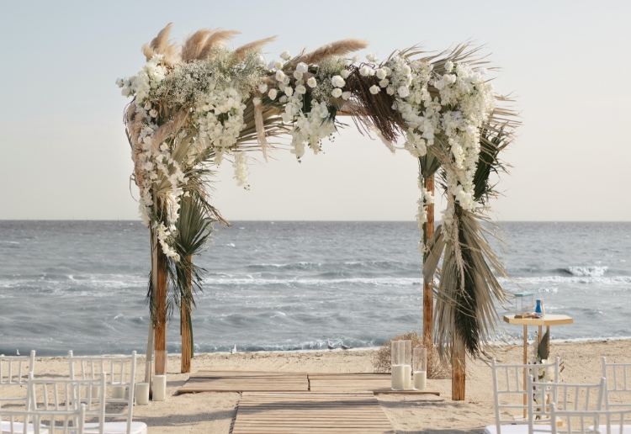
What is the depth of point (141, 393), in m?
5.750
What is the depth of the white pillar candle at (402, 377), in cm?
618.0
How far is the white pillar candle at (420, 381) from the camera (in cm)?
618.4
